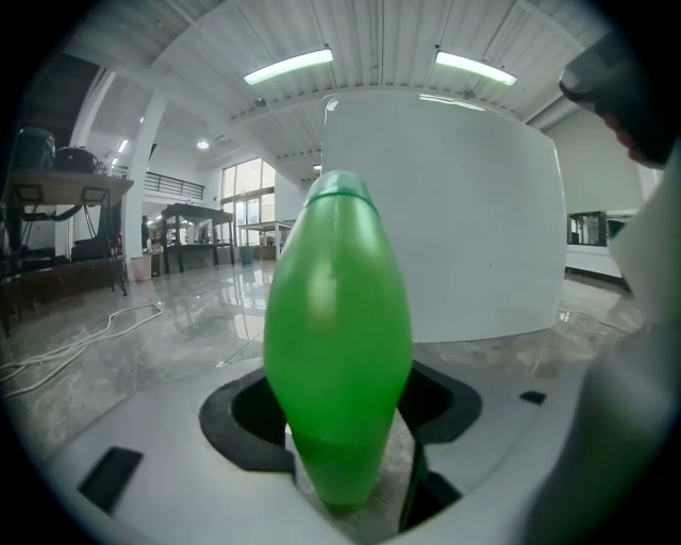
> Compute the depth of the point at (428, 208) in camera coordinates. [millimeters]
691 mm
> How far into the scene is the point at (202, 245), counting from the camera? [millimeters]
1919 mm
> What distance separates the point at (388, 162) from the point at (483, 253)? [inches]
26.6 in
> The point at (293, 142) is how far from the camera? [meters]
3.381 m
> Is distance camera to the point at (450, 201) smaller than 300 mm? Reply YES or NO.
NO
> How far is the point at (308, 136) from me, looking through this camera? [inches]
126.9 in
